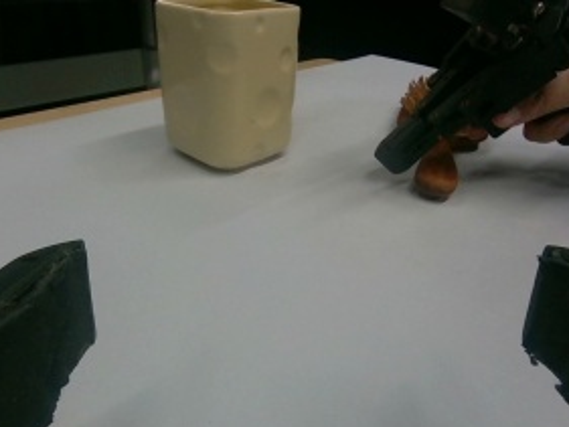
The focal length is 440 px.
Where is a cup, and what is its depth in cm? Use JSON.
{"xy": [227, 39], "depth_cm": 27.8}
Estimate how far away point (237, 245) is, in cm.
25.8
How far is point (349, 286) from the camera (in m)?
0.232
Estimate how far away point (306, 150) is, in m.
0.381
